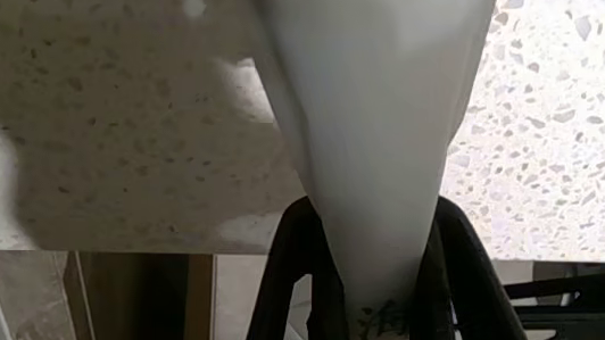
How far back from the lens is the point at (x=574, y=303)? -> 41.0 cm
What distance separates the point at (x=402, y=259) from the point at (x=574, y=303)? -> 33.5 cm
Compare the depth of the point at (x=414, y=206) and the point at (x=201, y=204). Which is farther? -> The point at (x=201, y=204)
How far from the camera would you say the point at (x=372, y=175) is? -> 10.1 cm
If I'm looking through this camera, how far away is the point at (x=582, y=106)? -> 20.4 cm
whats closer to the camera the point at (x=602, y=127) or the point at (x=402, y=259) -> The point at (x=402, y=259)
